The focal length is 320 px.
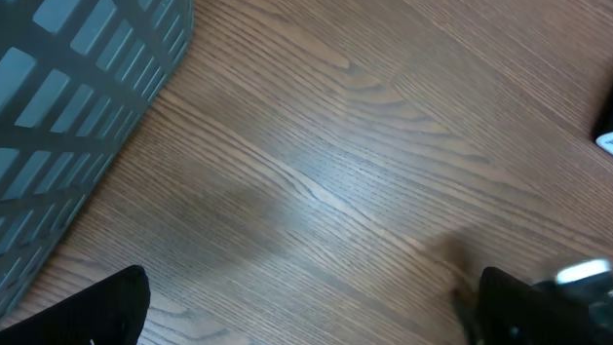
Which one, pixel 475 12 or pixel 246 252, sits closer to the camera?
pixel 246 252

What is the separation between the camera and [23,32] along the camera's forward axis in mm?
100

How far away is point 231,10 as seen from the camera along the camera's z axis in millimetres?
299

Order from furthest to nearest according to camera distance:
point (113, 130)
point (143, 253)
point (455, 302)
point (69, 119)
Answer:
point (455, 302)
point (143, 253)
point (113, 130)
point (69, 119)

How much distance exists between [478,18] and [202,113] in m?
0.310

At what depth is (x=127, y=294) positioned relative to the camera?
86 millimetres

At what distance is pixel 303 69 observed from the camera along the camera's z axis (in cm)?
30.9

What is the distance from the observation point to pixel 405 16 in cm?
32.7

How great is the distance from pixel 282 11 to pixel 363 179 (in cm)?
18.3

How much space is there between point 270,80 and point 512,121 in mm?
269

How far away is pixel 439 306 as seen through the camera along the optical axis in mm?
331

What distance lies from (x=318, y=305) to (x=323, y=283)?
22 mm

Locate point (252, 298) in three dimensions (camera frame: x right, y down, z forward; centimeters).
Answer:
(-5.1, 12.0, 30.0)

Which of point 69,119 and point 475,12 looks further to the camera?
point 475,12

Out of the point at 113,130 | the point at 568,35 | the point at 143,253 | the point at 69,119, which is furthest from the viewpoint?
the point at 568,35

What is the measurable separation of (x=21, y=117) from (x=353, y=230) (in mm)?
262

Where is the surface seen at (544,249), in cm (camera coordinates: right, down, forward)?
(27.0, 8.8, 35.3)

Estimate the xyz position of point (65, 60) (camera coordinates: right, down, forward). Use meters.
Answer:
(-0.095, -0.044, 0.124)

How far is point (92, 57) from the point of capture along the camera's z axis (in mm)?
139

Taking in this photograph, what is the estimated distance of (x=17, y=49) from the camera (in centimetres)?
10.1

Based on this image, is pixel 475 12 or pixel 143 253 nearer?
pixel 143 253

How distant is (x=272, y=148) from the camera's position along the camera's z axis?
30.4cm

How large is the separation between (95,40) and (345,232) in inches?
9.84
